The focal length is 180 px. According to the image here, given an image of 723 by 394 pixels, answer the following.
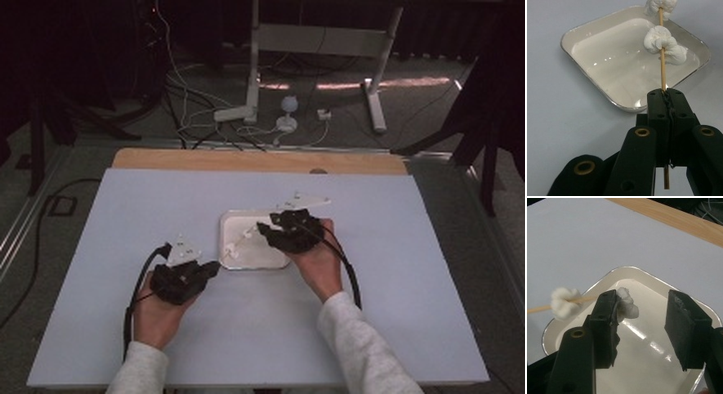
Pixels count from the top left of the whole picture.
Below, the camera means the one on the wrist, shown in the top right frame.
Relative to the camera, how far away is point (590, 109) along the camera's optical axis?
0.195 m

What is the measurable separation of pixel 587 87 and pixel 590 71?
24mm

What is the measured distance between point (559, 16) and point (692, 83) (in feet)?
0.750

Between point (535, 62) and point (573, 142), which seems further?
point (535, 62)

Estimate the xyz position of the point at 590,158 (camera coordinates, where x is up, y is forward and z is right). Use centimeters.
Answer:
(-2.1, 6.3, -1.2)

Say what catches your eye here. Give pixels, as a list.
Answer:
- thin wooden skewer (662, 73)
- white square tray (599, 85)

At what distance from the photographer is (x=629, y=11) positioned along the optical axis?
0.899 feet

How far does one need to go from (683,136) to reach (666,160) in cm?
1.3

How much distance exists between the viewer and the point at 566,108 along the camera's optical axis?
0.197 m

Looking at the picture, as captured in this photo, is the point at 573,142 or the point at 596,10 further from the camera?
the point at 596,10

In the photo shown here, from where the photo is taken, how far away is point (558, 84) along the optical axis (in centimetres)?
21.5

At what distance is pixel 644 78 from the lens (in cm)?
21.5

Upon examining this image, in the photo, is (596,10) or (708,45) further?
(596,10)

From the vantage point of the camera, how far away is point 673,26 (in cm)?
25.1

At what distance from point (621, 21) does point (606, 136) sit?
7.22 inches

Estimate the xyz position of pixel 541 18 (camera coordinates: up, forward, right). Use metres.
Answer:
(0.122, 0.287, -0.126)

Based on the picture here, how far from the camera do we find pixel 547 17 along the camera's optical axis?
0.289 m

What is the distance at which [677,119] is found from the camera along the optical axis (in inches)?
2.65
